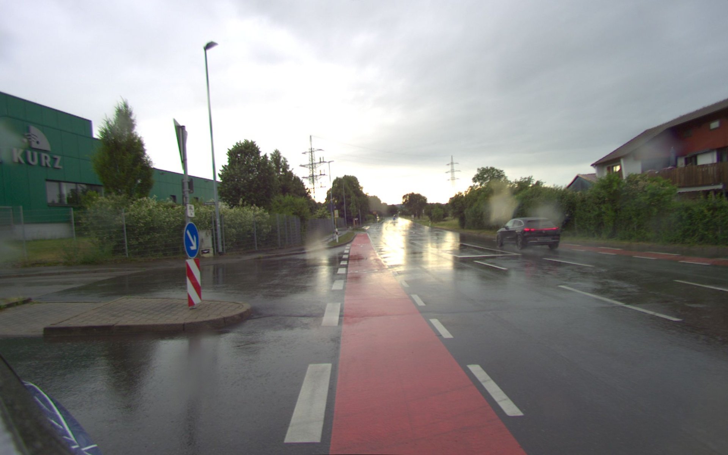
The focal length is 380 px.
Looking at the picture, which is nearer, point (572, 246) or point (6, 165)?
point (572, 246)

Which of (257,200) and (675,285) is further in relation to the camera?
(257,200)

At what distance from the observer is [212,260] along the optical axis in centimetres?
1825

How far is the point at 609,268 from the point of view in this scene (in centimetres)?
2111

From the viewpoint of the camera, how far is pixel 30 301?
7756mm

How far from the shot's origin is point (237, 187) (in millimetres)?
26054

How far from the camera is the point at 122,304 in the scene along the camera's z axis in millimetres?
16049

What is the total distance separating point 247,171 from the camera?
86.1ft

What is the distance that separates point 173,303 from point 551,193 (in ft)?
80.9

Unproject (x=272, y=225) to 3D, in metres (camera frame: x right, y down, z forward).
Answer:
(-5.41, -0.06, 23.75)

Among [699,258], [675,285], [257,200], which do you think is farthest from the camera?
[257,200]

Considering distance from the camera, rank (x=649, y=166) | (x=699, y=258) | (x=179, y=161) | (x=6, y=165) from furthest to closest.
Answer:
(x=649, y=166) → (x=6, y=165) → (x=699, y=258) → (x=179, y=161)

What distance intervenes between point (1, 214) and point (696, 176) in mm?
40999

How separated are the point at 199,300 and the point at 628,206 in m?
22.3

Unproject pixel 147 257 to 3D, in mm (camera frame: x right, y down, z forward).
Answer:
(-9681, 1402, 17363)

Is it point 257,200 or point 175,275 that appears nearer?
point 175,275

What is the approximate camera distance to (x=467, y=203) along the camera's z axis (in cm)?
4471

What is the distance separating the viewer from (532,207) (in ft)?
92.7

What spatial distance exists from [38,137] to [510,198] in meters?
35.4

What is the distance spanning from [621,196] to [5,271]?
90.7 feet

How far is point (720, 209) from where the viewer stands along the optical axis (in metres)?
15.8

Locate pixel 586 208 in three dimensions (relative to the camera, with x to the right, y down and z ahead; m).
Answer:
(14.18, -1.07, 23.49)

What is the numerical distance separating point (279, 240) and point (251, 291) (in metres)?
3.84
